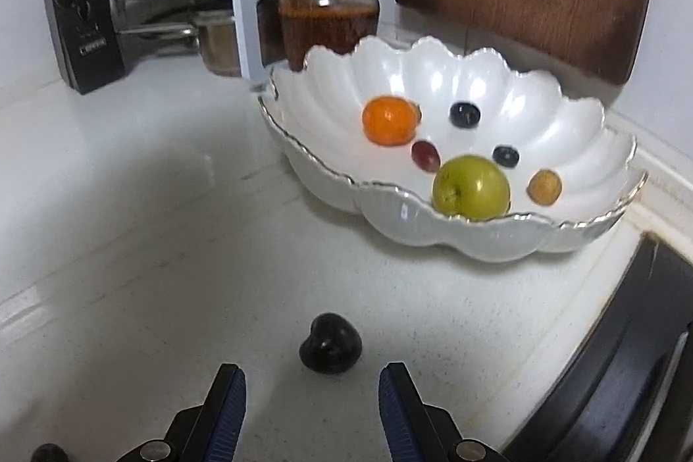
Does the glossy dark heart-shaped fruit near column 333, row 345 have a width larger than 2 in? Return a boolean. false
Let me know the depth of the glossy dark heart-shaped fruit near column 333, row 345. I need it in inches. 7.1 in
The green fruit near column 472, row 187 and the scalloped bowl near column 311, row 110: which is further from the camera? the scalloped bowl
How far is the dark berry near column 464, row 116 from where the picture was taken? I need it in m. 0.335 m
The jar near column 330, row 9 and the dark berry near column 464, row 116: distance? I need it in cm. 16.1 cm
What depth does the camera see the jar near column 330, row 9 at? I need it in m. 0.328 m
